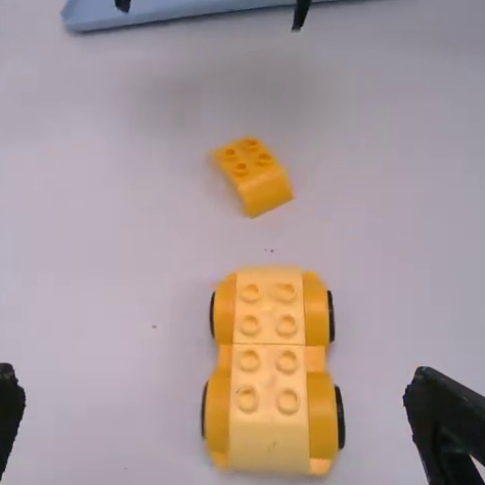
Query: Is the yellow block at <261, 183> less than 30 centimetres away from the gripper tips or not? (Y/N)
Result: Y
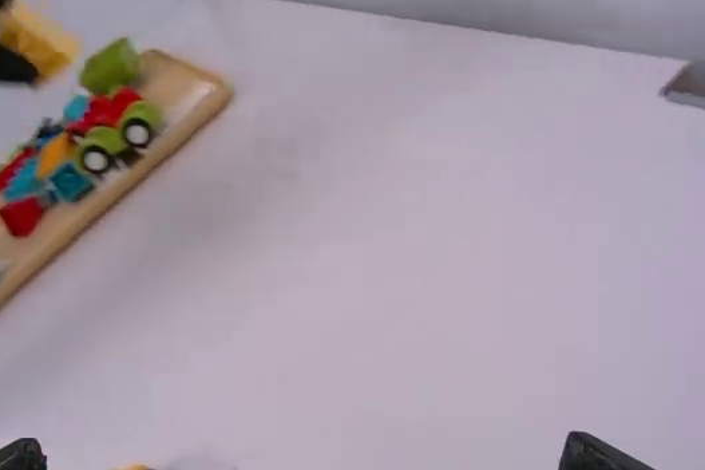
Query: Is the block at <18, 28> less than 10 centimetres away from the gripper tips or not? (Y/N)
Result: N
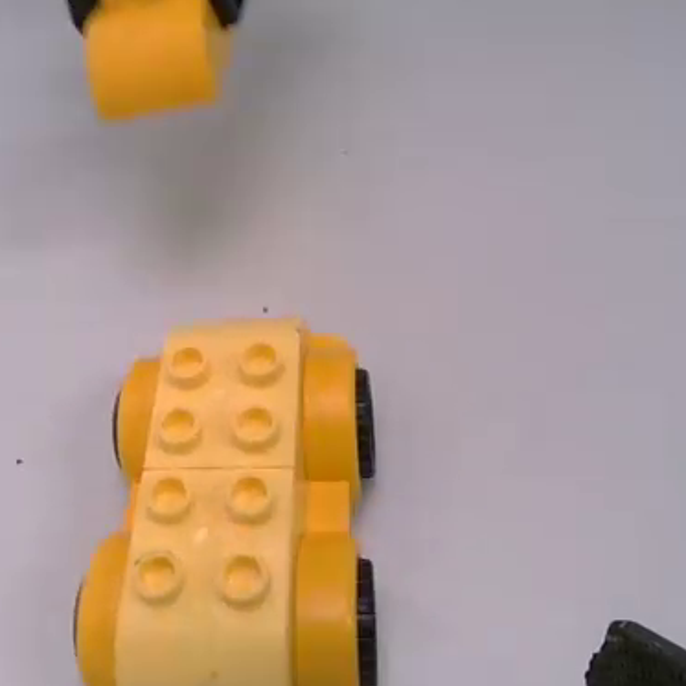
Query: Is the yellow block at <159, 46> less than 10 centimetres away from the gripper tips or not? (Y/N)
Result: N
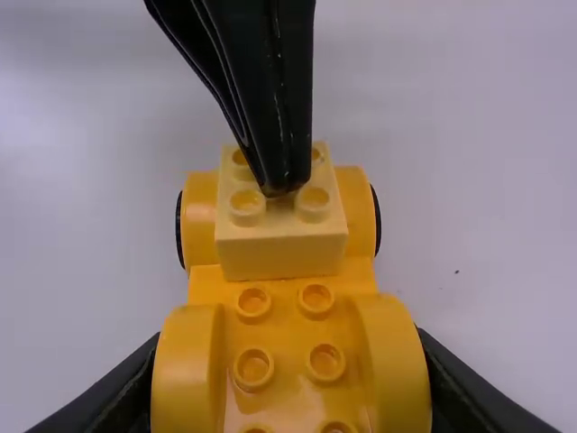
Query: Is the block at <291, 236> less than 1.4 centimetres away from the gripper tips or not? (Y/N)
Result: N
